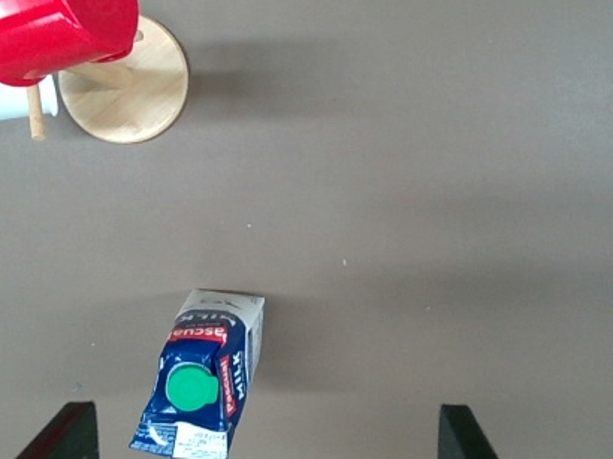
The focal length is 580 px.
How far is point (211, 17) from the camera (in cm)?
56.3
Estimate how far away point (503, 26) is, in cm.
56.2
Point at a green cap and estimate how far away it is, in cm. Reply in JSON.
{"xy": [192, 386], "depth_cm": 40.6}
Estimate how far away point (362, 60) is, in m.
0.567
